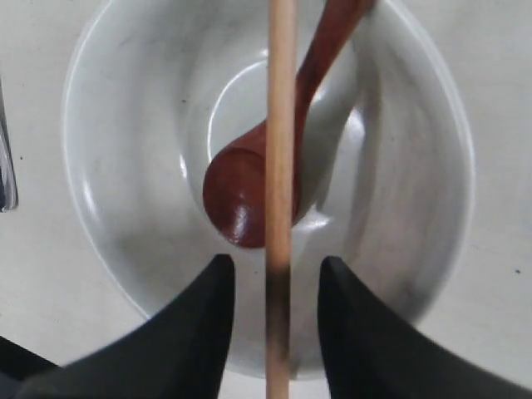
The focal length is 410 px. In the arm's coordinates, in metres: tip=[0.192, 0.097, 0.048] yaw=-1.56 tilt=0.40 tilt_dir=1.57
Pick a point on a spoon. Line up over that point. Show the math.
Spoon: at (241, 195)
Going straight down, the gripper lands at: (318, 225)
Gap right in the image ≈ -0.025 m
Gap up in the image ≈ 0.015 m
Image right, in the arm's axes = (cos(yaw), sin(yaw)) = (cos(-1.56), sin(-1.56)) = (0.011, -1.000)
Image up, in the arm's axes = (-sin(yaw), cos(yaw)) = (1.000, 0.011)
Move = gap right · image right + gap up · image up = -0.025 · (0.011, -1.000) + 0.015 · (1.000, 0.011) = (0.015, 0.025) m
Goal = tip + move = (0.192, 0.097) + (0.015, 0.025) = (0.207, 0.122) m
Distance to move = √(0.015² + 0.025²) = 0.029 m
Lined up to begin with (within 0.02 m)? 0.029 ≥ 0.02, so no
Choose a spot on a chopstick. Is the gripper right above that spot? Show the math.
Chopstick: at (281, 125)
Going straight down, the gripper lands at: (318, 225)
Gap right in the image ≈ 0.004 m
Gap up in the image ≈ 0.052 m
Image right, in the arm's axes = (cos(yaw), sin(yaw)) = (cos(-1.56), sin(-1.56)) = (0.011, -1.000)
Image up, in the arm's axes = (-sin(yaw), cos(yaw)) = (1.000, 0.011)
Move = gap right · image right + gap up · image up = 0.004 · (0.011, -1.000) + 0.052 · (1.000, 0.011) = (0.052, -0.003) m
Goal = tip + move = (0.192, 0.097) + (0.052, -0.003) = (0.244, 0.094) m
Distance to move = √(0.052² + (-0.003)²) = 0.052 m
Lined up (within 0.02 m)? 0.052 ≥ 0.02, so no
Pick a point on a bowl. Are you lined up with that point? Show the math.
Bowl: at (125, 166)
Going straight down, the gripper lands at: (318, 225)
Gap right in the image ≈ -0.069 m
Gap up in the image ≈ 0.023 m
Image right, in the arm's axes = (cos(yaw), sin(yaw)) = (cos(-1.56), sin(-1.56)) = (0.011, -1.000)
Image up, in the arm's axes = (-sin(yaw), cos(yaw)) = (1.000, 0.011)
Move = gap right · image right + gap up · image up = -0.069 · (0.011, -1.000) + 0.023 · (1.000, 0.011) = (0.022, 0.069) m
Goal = tip + move = (0.192, 0.097) + (0.022, 0.069) = (0.214, 0.166) m
Distance to move = √(0.022² + 0.069²) = 0.072 m
Lined up (within 0.02 m)? 0.072 ≥ 0.02, so no
